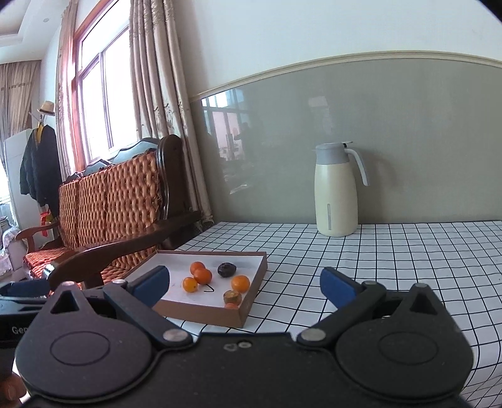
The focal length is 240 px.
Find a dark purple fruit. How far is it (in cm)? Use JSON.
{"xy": [227, 269], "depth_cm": 54.6}
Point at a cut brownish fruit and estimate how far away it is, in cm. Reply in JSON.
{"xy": [232, 296], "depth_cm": 43.7}
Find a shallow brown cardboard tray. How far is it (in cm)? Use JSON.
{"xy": [236, 317], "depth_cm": 36.8}
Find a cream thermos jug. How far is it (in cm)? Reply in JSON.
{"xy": [337, 191], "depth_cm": 62.9}
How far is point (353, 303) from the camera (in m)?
0.071
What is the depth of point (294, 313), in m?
0.392
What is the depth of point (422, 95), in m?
0.516
